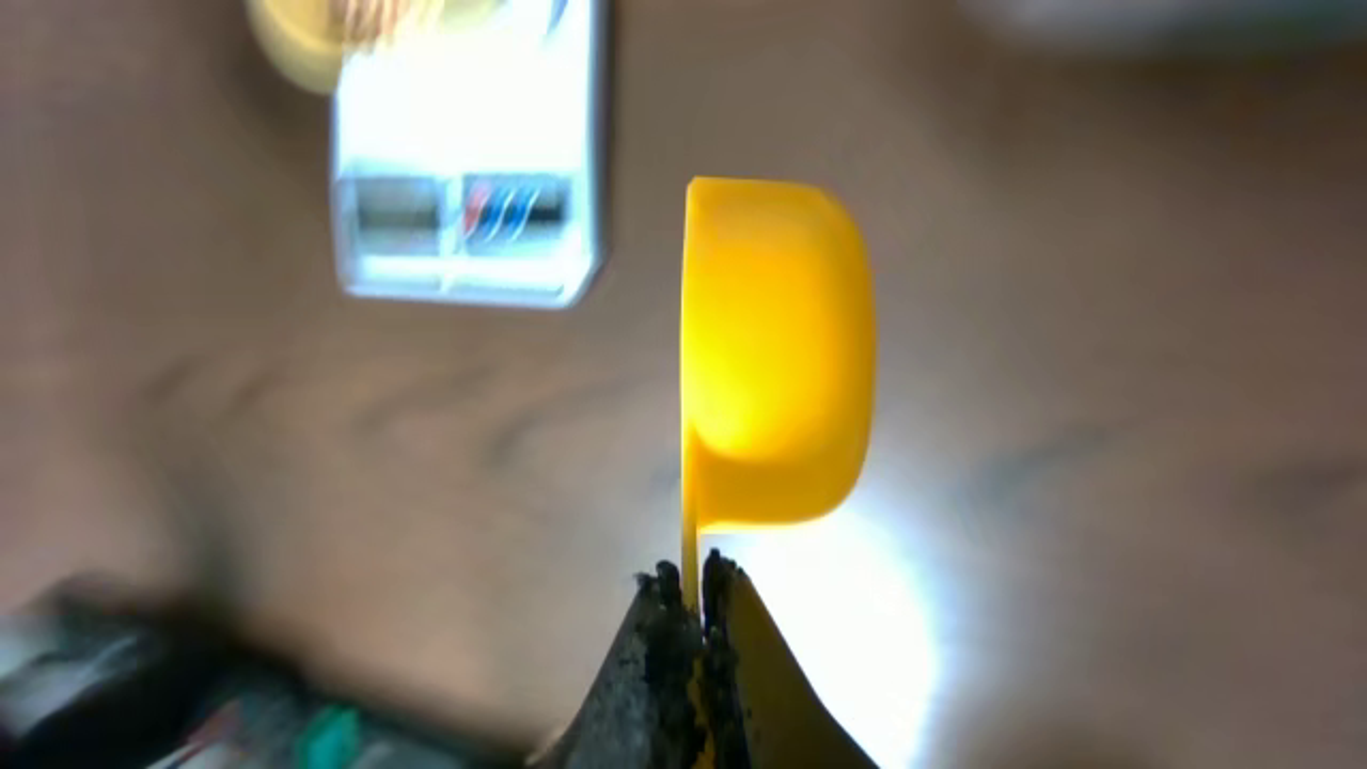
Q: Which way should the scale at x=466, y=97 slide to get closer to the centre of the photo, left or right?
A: right
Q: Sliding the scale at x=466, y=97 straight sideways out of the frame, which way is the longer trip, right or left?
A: right
